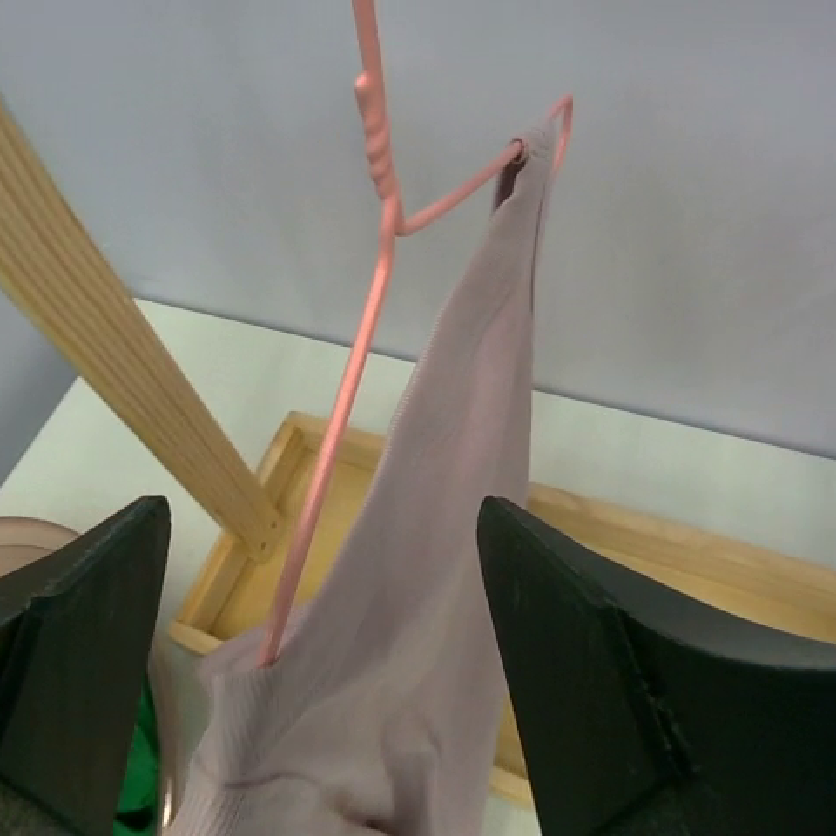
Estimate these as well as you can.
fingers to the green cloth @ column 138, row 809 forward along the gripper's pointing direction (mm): 18
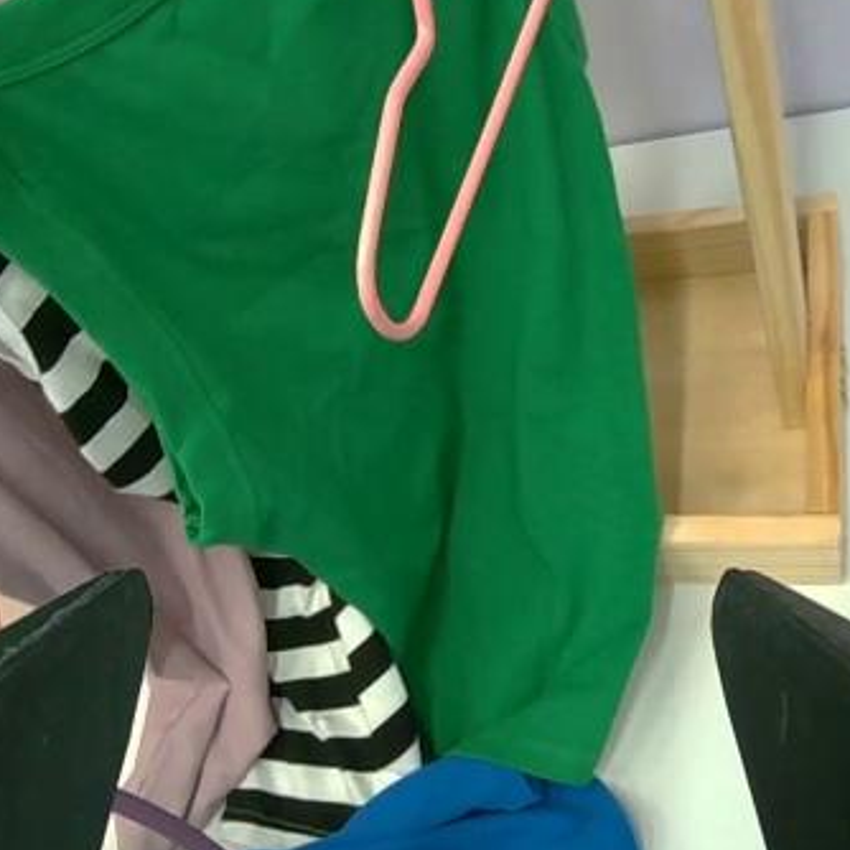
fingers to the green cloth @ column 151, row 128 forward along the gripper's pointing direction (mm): 227
